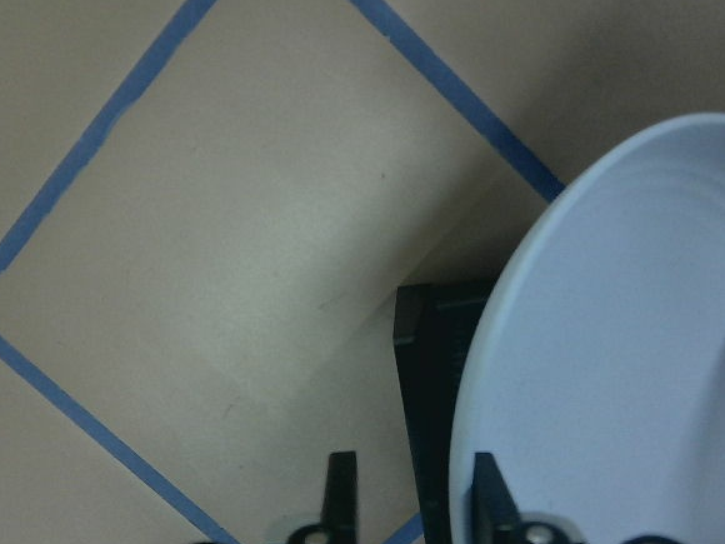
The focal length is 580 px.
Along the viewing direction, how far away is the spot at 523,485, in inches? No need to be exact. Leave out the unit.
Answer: 7
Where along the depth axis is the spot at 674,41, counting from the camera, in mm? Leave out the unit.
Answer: 232
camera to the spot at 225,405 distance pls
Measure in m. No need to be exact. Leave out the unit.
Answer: 0.28
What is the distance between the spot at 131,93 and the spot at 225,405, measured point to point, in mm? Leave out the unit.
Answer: 149
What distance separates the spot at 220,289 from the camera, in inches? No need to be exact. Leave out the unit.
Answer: 11
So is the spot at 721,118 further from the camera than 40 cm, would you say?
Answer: No
